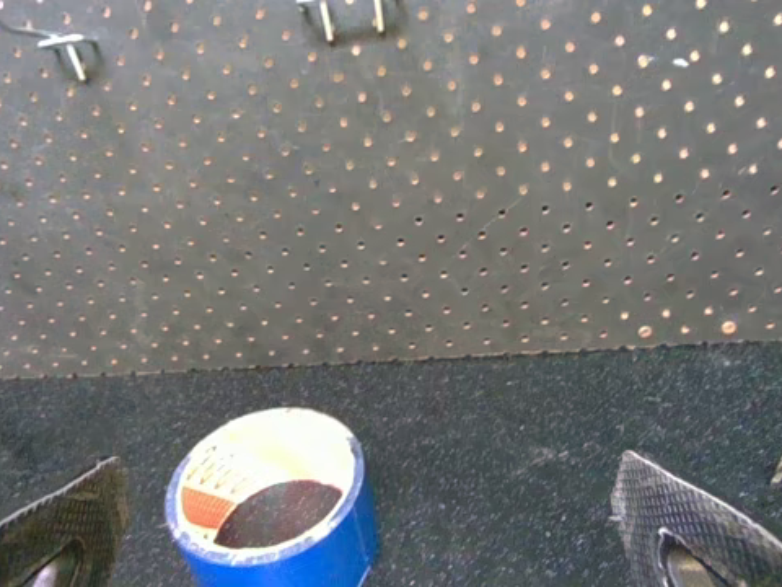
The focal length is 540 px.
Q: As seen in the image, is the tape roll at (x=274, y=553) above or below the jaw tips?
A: below
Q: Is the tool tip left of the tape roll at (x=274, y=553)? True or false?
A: false
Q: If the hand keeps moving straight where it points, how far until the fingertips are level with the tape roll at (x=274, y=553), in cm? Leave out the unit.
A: 6.0
